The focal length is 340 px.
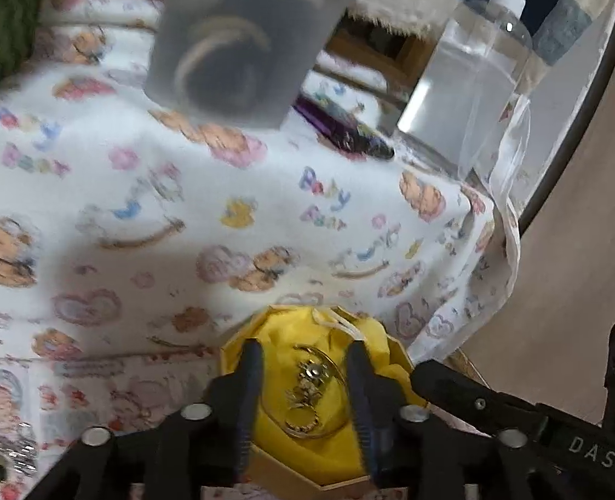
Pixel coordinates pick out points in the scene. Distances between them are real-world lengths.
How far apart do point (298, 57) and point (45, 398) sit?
0.707 feet

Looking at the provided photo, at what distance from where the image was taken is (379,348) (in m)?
0.194

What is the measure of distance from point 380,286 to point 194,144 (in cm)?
16.5

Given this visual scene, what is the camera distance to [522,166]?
11.38 inches

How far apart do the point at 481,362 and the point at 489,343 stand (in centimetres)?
2.5

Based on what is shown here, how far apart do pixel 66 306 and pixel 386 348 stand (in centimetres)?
18.1

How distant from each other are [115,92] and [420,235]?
0.194 metres

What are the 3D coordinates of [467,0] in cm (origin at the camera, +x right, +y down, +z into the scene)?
(12.0, -18.7, 17.8)

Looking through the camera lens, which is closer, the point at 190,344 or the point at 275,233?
the point at 275,233

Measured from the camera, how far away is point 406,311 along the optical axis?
0.926 feet

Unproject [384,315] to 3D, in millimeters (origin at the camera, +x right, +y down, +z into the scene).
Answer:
(67, 56, 285)

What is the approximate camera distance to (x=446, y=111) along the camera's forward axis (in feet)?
0.747

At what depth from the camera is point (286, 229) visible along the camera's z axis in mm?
161

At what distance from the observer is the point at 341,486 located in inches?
4.87

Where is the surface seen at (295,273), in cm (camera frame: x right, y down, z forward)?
(-0.7, 1.4, 19.4)

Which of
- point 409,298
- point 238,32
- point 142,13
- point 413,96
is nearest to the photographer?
point 238,32

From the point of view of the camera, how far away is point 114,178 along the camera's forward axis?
108 mm

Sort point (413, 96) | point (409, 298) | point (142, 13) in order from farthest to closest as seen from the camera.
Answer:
point (409, 298)
point (413, 96)
point (142, 13)

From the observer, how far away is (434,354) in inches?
14.34

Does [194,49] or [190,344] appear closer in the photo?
[194,49]

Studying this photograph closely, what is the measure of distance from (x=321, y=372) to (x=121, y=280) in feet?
0.437

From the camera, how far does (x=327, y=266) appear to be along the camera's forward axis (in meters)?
0.194

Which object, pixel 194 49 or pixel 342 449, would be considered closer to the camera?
pixel 194 49
